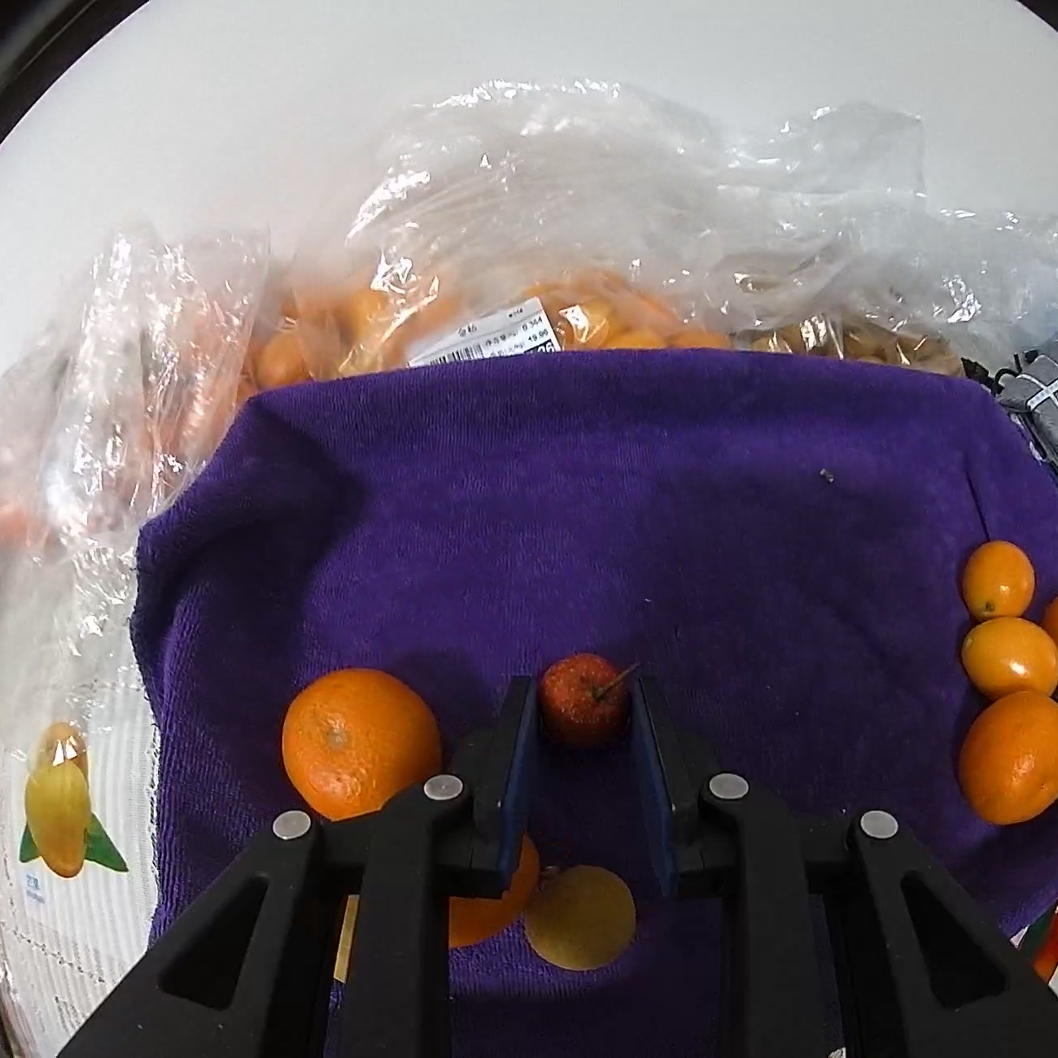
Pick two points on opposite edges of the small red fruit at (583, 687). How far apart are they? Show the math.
Physical size ≈ 2.4 cm
Edge pixels: (582, 749), (585, 653)
Size in the image = √((585 − 582)² + (749 − 653)²) = 96 px
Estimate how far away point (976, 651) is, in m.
0.13
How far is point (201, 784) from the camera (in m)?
0.09
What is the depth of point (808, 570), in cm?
15.8
